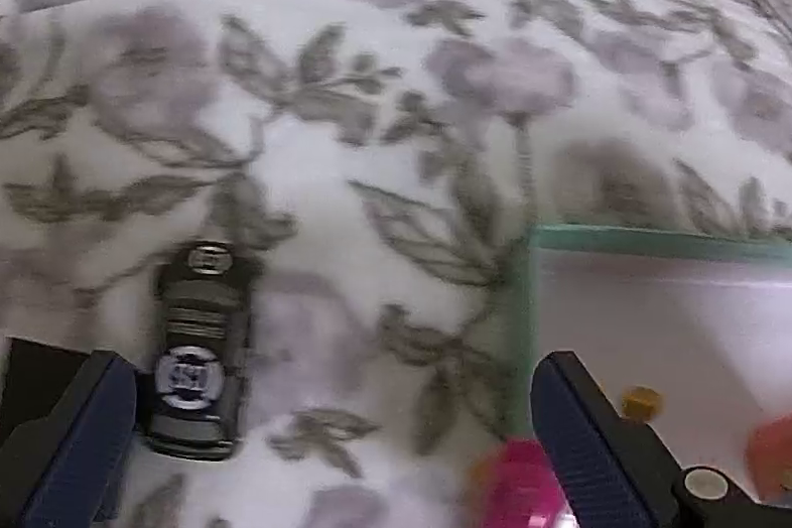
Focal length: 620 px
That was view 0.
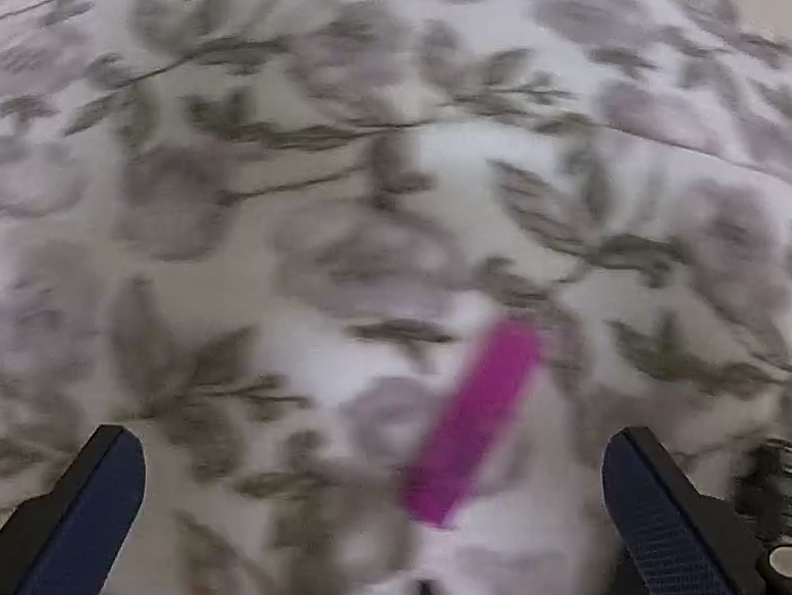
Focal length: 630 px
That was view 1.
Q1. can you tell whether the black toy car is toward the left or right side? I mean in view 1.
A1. right

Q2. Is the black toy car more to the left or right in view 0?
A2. left

